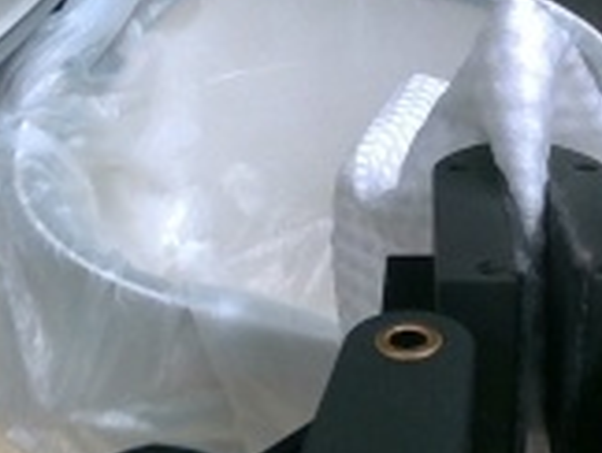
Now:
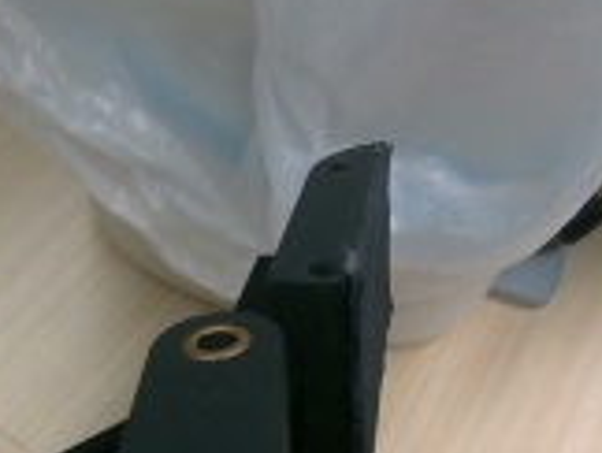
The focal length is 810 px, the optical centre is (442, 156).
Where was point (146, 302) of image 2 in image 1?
out of view
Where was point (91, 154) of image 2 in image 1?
out of view
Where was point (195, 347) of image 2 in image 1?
on the gripper
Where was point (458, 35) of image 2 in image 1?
out of view
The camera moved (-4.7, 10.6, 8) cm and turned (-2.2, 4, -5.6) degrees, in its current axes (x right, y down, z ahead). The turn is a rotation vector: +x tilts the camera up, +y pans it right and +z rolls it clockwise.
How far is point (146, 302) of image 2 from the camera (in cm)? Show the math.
Same point in image 1: out of view, so can't triangulate
Depth by eye ≈ 32.3 cm
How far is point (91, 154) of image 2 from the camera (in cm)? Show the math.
Same point in image 1: out of view, so can't triangulate
Depth by eye ≈ 20.3 cm
